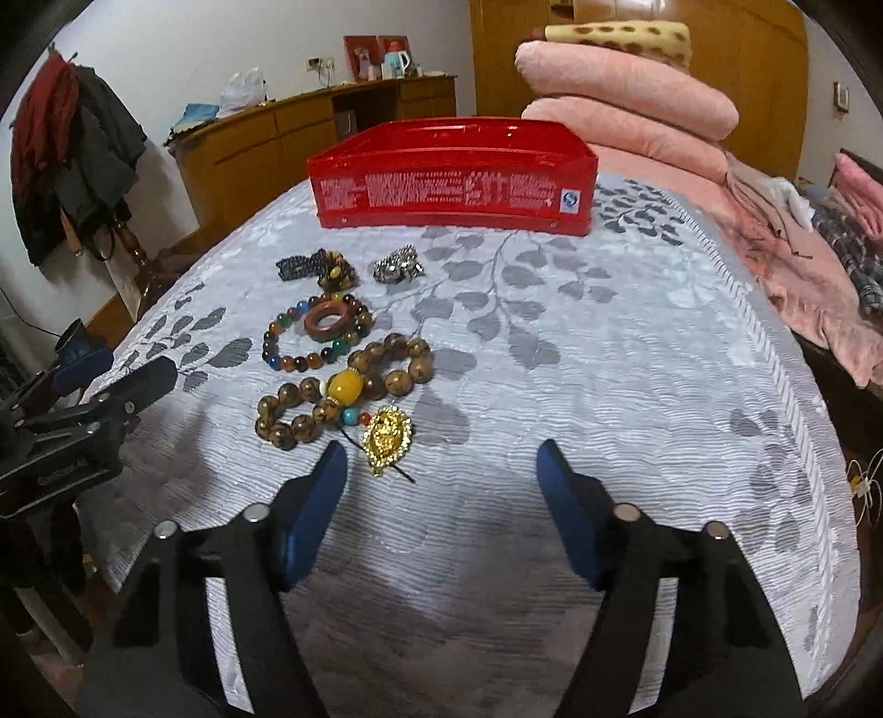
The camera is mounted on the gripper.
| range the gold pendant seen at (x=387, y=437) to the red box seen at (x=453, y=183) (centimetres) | 19.9 |
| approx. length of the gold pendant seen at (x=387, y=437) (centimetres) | 3.0 |
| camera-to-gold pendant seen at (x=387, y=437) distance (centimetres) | 13.5 |
